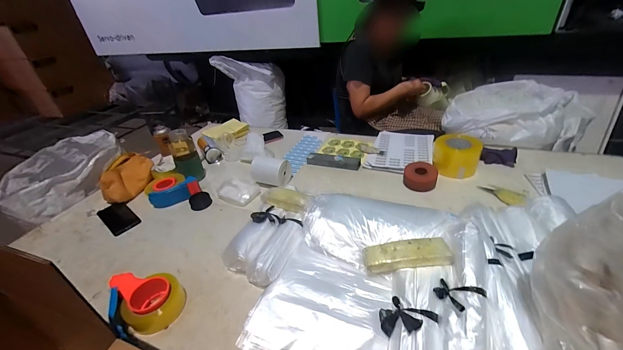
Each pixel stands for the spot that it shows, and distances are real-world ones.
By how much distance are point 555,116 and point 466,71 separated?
144.4cm

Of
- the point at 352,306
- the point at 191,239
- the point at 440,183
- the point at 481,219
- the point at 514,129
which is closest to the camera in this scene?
the point at 352,306

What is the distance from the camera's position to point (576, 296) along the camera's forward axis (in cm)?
38.9

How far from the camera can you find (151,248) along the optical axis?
2.509 feet

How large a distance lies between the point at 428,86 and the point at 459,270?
108.5 centimetres

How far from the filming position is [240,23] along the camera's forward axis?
2.050 m

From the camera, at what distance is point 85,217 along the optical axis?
0.897 metres

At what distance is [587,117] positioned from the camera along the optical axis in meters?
1.390

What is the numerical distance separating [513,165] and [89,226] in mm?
1399

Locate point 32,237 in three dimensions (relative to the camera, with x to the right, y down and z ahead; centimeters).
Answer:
(-88.5, 19.8, 86.0)

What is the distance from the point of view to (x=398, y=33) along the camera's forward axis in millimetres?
1230

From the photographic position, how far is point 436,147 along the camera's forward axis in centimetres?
91.9

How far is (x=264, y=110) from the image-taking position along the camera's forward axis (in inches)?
92.93

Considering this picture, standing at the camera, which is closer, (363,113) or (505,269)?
(505,269)

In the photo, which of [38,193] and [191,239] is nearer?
[191,239]

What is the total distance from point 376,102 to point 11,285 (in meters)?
1.368

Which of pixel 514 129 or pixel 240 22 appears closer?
pixel 514 129

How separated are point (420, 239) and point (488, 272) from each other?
0.435 feet

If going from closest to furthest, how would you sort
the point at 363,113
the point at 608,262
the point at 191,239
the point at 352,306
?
the point at 608,262
the point at 352,306
the point at 191,239
the point at 363,113

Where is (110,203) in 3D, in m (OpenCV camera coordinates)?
(-0.684, 0.097, 0.921)

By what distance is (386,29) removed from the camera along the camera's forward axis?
1226 mm

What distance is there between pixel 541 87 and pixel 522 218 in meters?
0.698

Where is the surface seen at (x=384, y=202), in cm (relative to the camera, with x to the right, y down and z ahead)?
(18.9, 7.1, 70.4)
